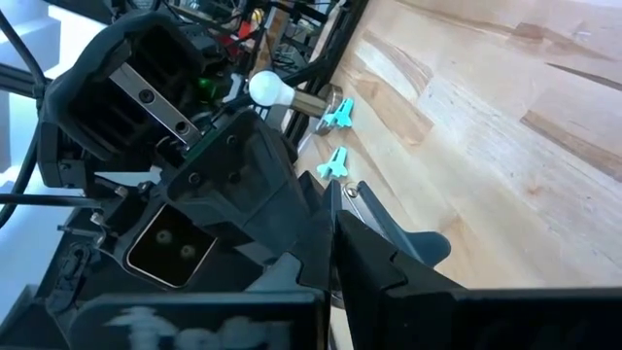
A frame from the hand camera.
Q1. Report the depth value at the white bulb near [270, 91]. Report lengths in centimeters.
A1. 53.3 centimeters

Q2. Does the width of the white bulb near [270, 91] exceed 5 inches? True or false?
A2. False

